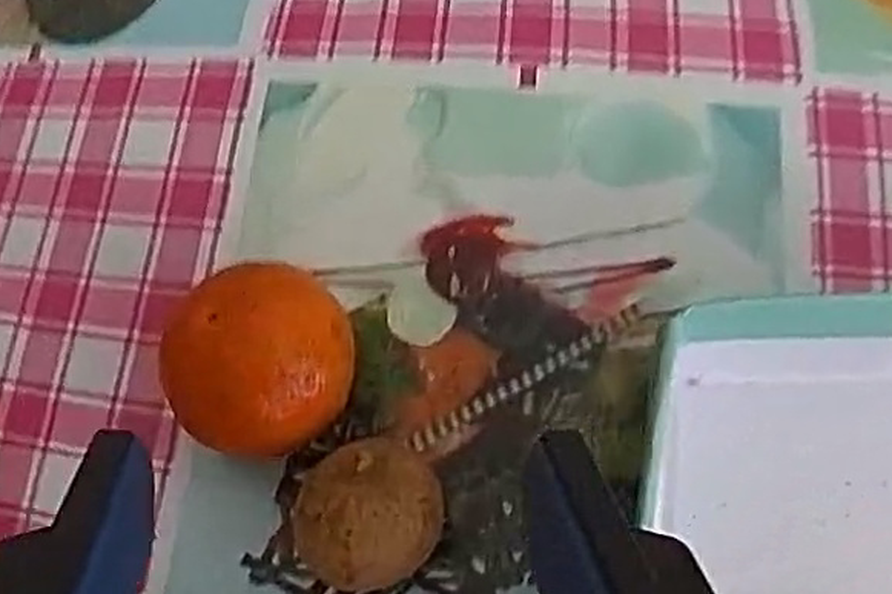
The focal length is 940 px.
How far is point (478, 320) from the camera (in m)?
0.183
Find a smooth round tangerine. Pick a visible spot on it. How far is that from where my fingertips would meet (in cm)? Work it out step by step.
Where the fingertips would meet: at (337, 471), depth ≈ 12.9 cm
Smooth round tangerine: at (260, 359), depth ≈ 15.8 cm
Forward = object depth − fingertip depth = 15.8 − 12.9 = 2.9 cm
Right of the fingertips ≈ -1.3 cm
Down from the fingertips ≈ -1.1 cm
Total distance = √(forward² + right² + down²) = √(2.9² + (-1.3)² + (-1.1)²) = 3.4 cm
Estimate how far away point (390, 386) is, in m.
0.181
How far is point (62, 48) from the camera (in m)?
0.233
